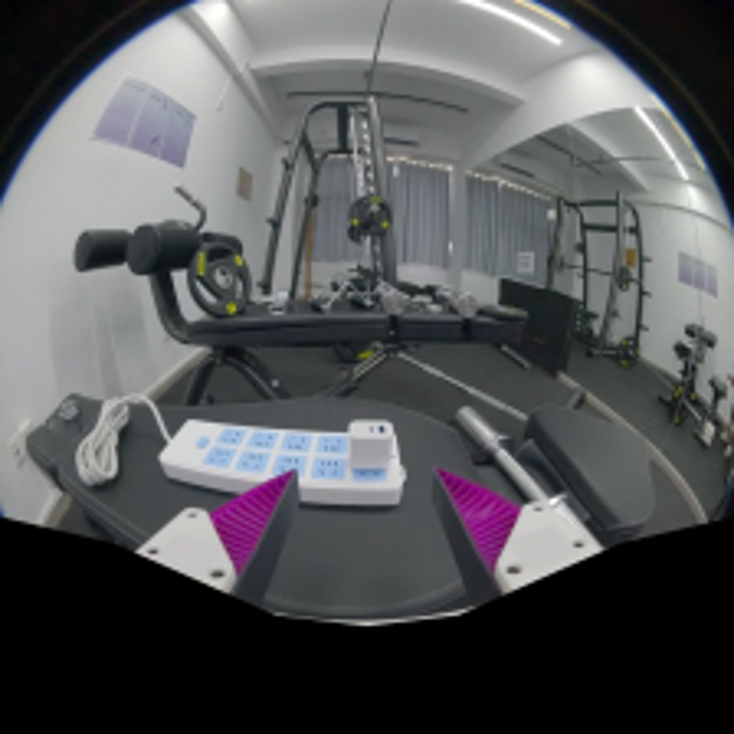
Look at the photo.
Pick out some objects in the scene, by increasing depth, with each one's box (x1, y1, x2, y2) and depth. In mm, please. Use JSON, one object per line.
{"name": "white charger", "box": [347, 419, 396, 469], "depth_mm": 280}
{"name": "white power strip", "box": [161, 419, 406, 505], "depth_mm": 293}
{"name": "black weight bench", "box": [75, 223, 524, 406], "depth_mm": 553}
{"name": "black weight plate", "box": [187, 242, 252, 318], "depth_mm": 844}
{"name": "black flat panel", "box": [498, 279, 580, 377], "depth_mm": 2071}
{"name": "gray curtain", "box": [315, 157, 449, 269], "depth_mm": 4159}
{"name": "gray curtain", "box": [465, 177, 554, 285], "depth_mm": 4399}

